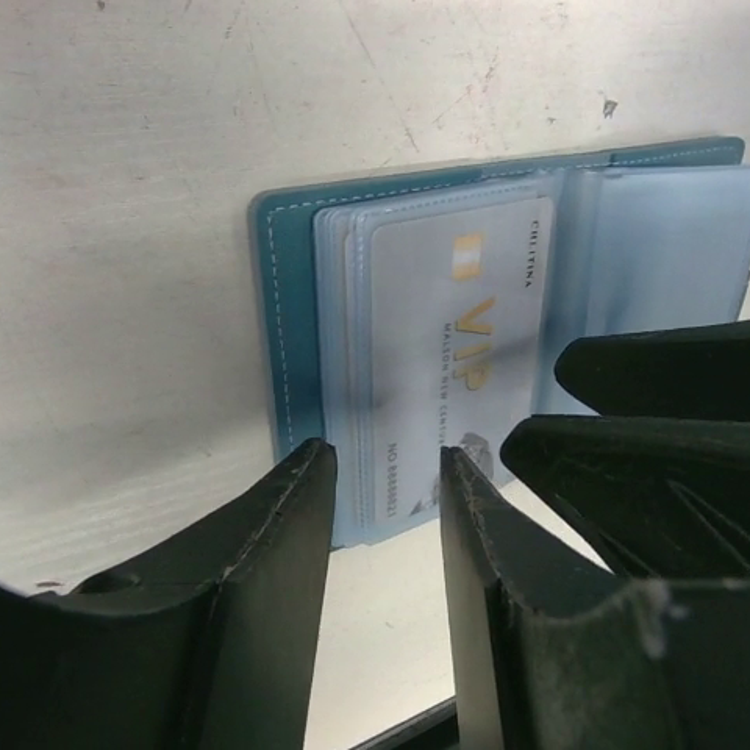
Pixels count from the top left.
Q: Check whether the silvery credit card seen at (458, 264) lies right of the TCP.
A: Yep
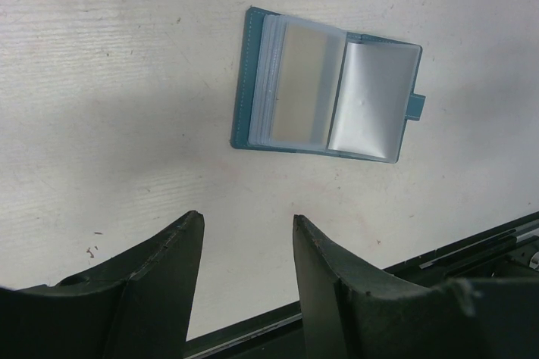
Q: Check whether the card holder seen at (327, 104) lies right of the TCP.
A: Yep
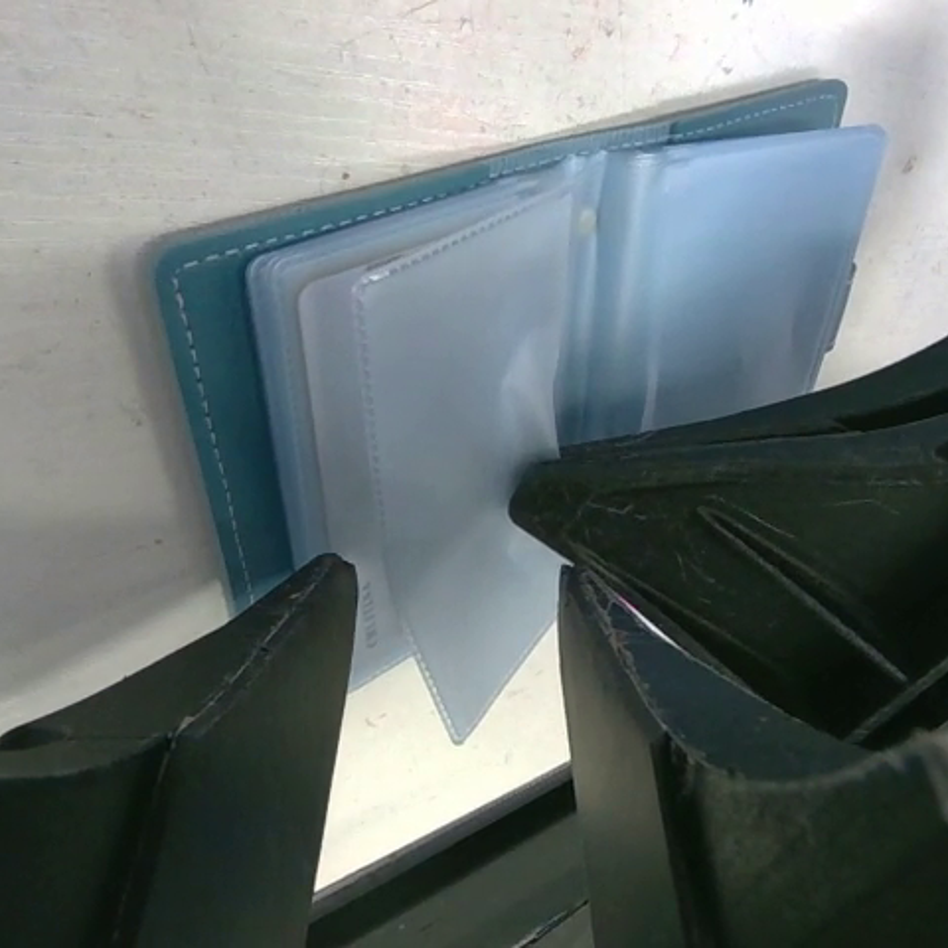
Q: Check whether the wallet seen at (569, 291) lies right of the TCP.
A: Yep
